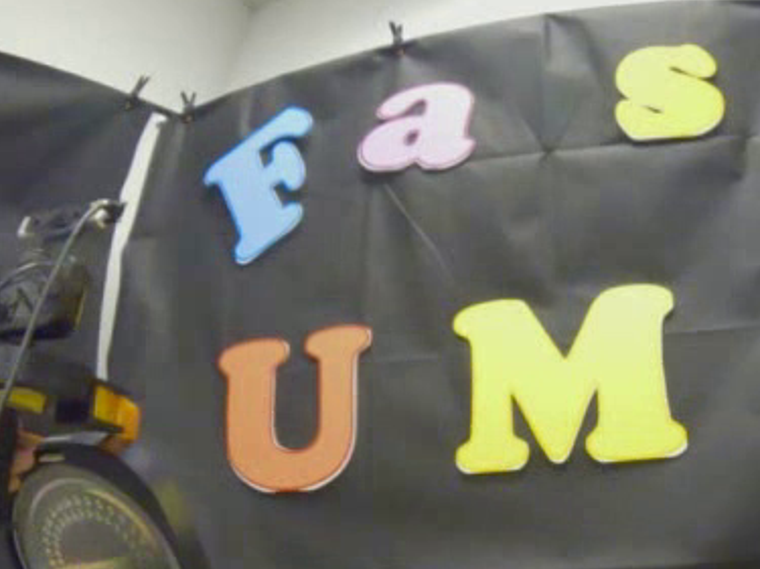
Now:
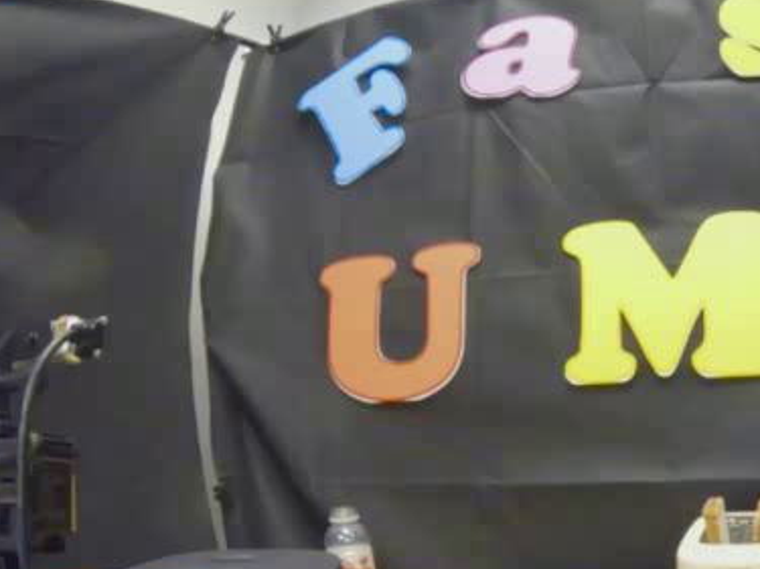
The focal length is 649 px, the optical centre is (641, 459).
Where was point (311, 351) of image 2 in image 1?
[209, 438]
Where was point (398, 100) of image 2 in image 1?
[297, 174]
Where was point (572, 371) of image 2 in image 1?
[463, 459]
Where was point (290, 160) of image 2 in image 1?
[194, 237]
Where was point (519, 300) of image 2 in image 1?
[411, 385]
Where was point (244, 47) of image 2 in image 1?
[158, 115]
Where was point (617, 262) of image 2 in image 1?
[507, 343]
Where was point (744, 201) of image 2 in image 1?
[639, 273]
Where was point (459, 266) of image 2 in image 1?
[350, 350]
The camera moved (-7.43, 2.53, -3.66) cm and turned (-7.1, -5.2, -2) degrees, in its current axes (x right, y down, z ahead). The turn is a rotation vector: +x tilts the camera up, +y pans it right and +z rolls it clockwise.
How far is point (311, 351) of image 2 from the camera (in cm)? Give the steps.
In image 1: (209, 438)
Lens distortion: too large to triangulate
Estimated depth ≈ 110.9 cm
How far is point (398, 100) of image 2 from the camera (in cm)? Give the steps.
In image 1: (297, 174)
Lens distortion: too large to triangulate
Estimated depth ≈ 105.1 cm
